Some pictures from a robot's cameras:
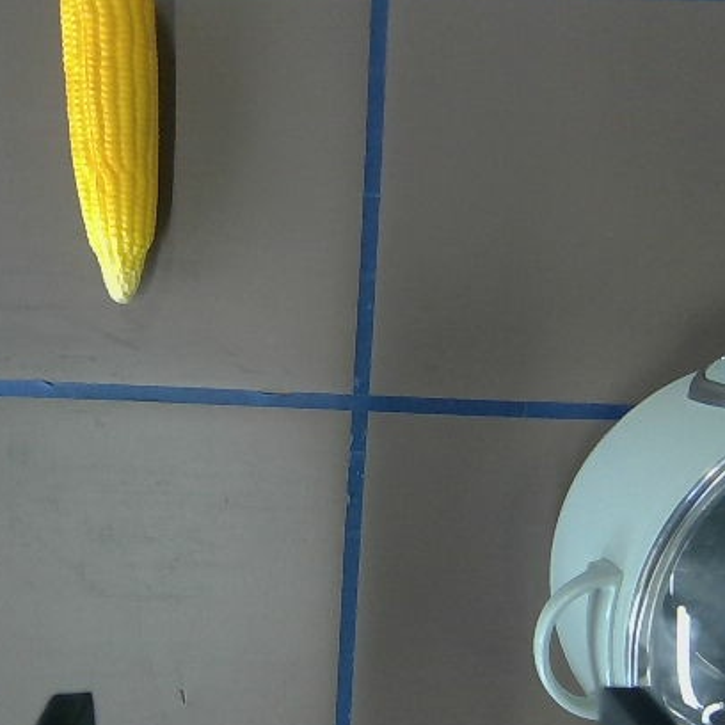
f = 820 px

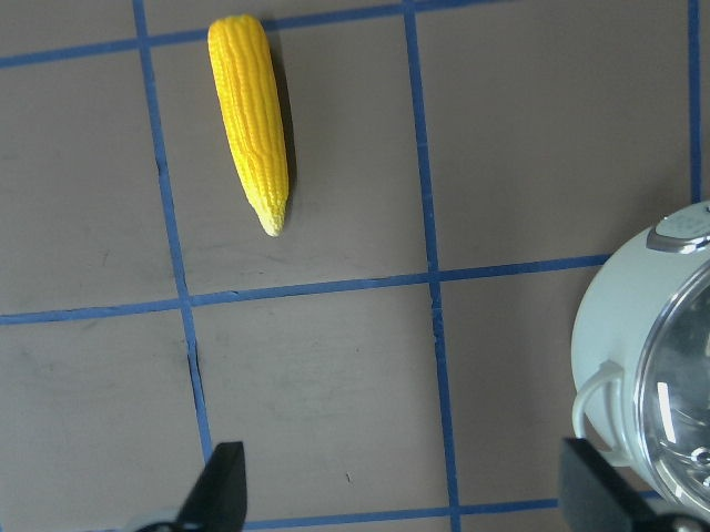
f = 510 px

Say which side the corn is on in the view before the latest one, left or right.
Left
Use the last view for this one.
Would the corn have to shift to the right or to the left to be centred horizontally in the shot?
Right
